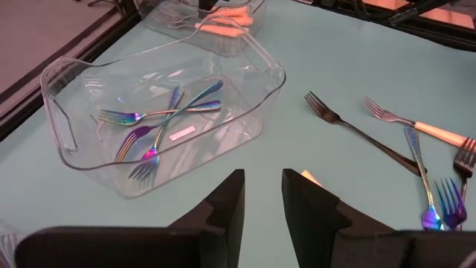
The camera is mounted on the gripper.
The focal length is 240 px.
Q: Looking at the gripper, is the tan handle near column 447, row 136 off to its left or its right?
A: That's right.
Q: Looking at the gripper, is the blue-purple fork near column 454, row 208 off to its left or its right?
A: That's right.
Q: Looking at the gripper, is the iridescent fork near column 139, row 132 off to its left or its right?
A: That's left.
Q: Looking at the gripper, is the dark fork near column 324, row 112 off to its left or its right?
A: That's right.
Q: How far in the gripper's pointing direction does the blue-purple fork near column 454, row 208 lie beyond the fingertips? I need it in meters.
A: Something like 0.167 meters.
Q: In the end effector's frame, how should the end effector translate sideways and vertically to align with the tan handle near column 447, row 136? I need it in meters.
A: To line the gripper up with the tan handle near column 447, row 136 in its own frame, it should move 0.313 meters to the right and 0.072 meters down.
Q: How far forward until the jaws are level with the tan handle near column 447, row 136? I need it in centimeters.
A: Estimated 25.4 centimeters.
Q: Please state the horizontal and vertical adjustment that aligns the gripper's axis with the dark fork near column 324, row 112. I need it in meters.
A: To line the gripper up with the dark fork near column 324, row 112 in its own frame, it should move 0.127 meters to the right and 0.043 meters down.
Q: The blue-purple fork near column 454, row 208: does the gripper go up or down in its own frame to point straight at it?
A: Shift down.
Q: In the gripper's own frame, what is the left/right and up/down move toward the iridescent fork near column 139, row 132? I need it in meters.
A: Shift 0.159 meters to the left and 0.060 meters down.
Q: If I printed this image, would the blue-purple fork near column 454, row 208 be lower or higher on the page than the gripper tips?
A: In the image, the blue-purple fork near column 454, row 208 appears lower than the gripper tips.
